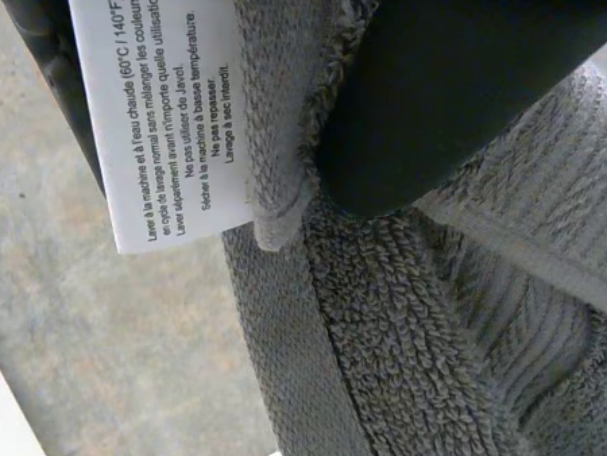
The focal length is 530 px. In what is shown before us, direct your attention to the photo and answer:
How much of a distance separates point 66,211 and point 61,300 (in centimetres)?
11.8

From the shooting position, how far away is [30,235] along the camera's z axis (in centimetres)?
68.5

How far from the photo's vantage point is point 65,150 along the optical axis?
689 mm

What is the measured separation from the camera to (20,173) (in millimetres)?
680

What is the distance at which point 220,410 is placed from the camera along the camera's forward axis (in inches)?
29.11

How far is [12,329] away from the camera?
2.253ft

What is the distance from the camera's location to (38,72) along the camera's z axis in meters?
0.677

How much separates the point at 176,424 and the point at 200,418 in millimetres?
33

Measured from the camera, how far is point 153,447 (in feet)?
2.377

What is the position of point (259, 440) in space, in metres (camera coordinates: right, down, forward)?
(-0.061, 0.295, 0.750)

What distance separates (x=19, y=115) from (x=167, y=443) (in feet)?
1.582

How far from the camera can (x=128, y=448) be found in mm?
719

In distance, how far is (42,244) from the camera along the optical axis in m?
0.689

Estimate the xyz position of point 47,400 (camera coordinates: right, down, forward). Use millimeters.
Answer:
(-338, 227, 698)

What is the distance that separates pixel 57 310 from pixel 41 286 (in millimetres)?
39

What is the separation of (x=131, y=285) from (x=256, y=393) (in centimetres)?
22.9

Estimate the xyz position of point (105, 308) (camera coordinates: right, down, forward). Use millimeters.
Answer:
(-265, 107, 708)

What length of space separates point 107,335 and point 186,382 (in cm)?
12.5
